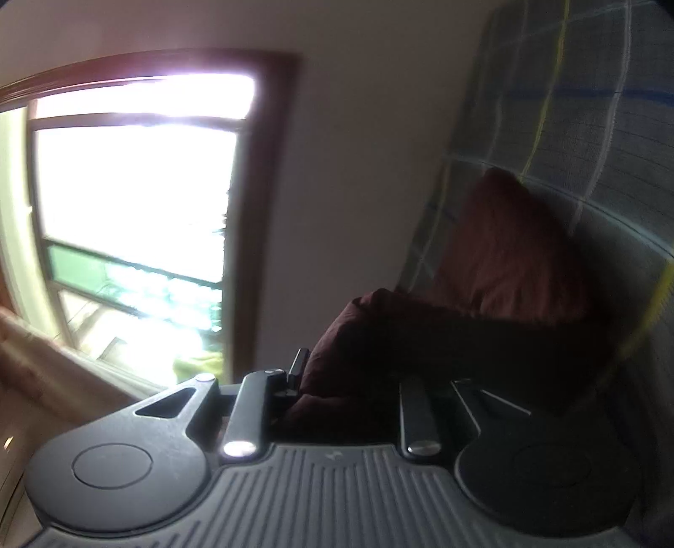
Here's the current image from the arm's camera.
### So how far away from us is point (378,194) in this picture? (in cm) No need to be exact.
71 cm.

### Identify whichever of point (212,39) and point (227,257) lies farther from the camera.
Point (227,257).

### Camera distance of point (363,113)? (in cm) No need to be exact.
62 cm.

